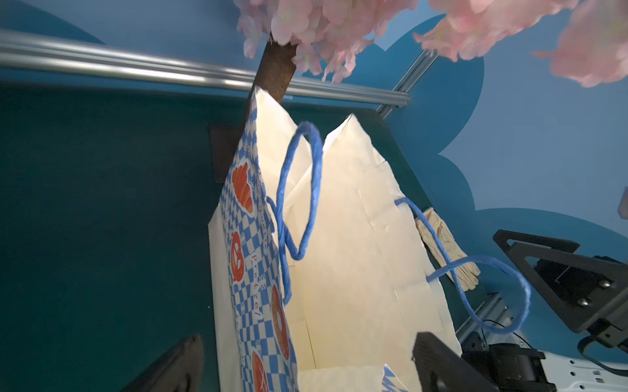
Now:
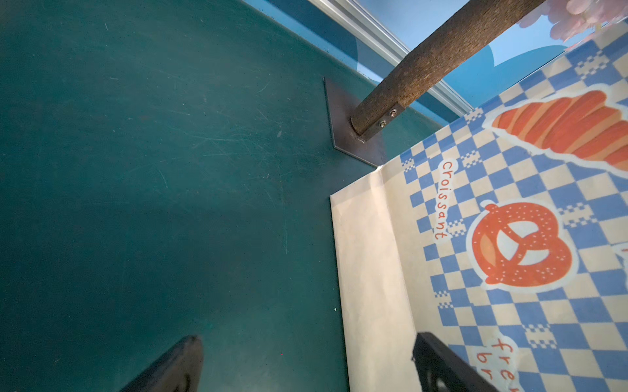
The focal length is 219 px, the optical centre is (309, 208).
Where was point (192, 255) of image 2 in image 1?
[91, 294]
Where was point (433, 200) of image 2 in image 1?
[225, 227]
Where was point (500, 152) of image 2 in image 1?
[232, 199]
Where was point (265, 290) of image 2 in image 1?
[148, 303]
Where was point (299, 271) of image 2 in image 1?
[178, 285]
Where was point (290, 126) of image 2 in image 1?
[171, 181]
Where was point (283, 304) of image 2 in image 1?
[163, 309]
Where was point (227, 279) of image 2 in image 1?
[118, 302]
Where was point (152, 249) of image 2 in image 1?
[64, 296]
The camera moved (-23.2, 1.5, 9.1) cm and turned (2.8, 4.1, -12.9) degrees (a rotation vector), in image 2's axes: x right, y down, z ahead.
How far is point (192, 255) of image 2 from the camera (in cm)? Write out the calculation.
Same point in image 1: (91, 294)
Lens distortion: small
Corrected for the turn = (91, 294) rotated by (-2.8, -4.1, 12.9) degrees = (37, 256)
Shift in x = 37 - 192 = -155 px
Pixels from centre = 37 - 309 = -272 px
Depth = (focal length * move right - pixels from centre * move ahead) / shift = (219 * (-23.2) - (-272) * 9.1) / (-155) = (-5080.8 - (-2475.2)) / (-155) = -2605.6 / (-155) = 16.8 cm
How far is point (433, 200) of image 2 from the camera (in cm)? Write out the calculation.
Same point in image 1: (225, 227)
Lens distortion: small
Corrected for the turn = (225, 227) rotated by (-2.8, -4.1, 12.9) degrees = (203, 217)
Shift in x = 203 - 433 = -230 px
Pixels from centre = 203 - 309 = -106 px
Depth = (focal length * move right - pixels from centre * move ahead) / shift = (219 * (-23.2) - (-106) * 9.1) / (-230) = (-5080.8 - (-964.6)) / (-230) = -4116.2 / (-230) = 17.9 cm
